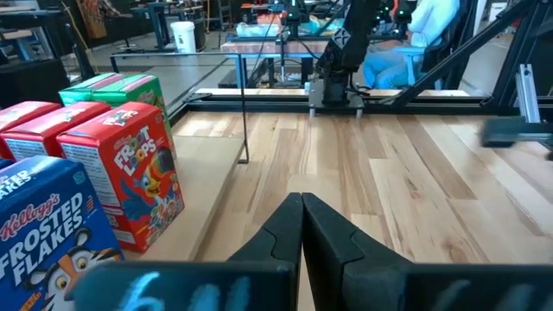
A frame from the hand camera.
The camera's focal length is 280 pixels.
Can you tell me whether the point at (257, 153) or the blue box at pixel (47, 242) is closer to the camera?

The blue box at pixel (47, 242)

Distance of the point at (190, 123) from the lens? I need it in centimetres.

64 centimetres

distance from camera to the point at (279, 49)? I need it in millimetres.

1641 millimetres

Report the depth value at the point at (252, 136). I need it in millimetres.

574 millimetres

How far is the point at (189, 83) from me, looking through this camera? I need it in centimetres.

365 centimetres

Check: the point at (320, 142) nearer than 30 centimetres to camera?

No

